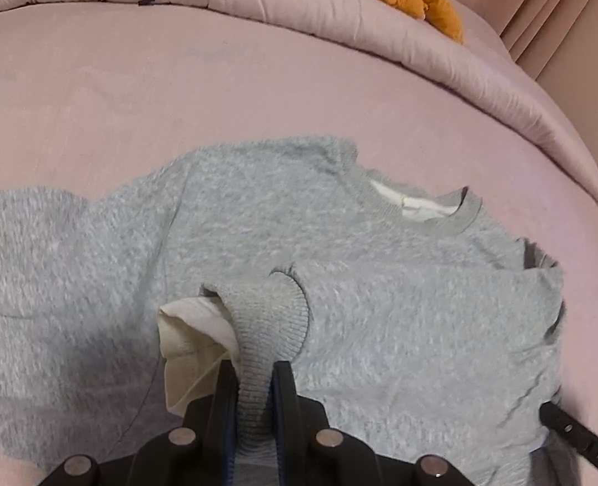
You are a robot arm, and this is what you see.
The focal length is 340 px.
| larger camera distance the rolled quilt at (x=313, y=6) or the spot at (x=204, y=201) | the rolled quilt at (x=313, y=6) |
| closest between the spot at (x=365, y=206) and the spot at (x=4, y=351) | the spot at (x=4, y=351) |
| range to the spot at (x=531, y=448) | 18.4 centimetres |
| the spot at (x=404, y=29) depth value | 43.1 centimetres |
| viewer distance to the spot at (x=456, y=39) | 59.5 centimetres |
